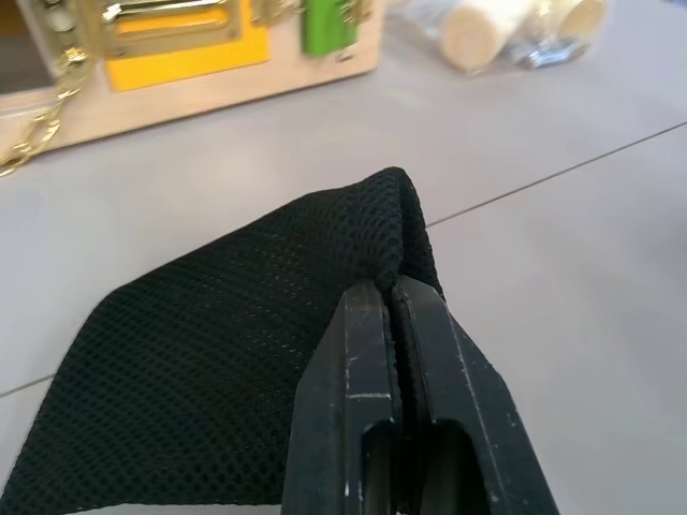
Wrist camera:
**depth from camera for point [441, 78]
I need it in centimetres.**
The camera is 32.1 cm from point [441, 78].

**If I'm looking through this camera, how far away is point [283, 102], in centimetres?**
It's about 27.8 cm away.

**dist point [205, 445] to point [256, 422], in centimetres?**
Best guess: 1.4 cm.

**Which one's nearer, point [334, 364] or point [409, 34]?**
Point [334, 364] is nearer.

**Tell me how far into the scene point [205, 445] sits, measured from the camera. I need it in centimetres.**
Estimated at 10.2 cm.

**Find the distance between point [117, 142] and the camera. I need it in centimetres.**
Its depth is about 23.7 cm.

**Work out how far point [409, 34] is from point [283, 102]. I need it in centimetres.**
Just about 14.1 cm.

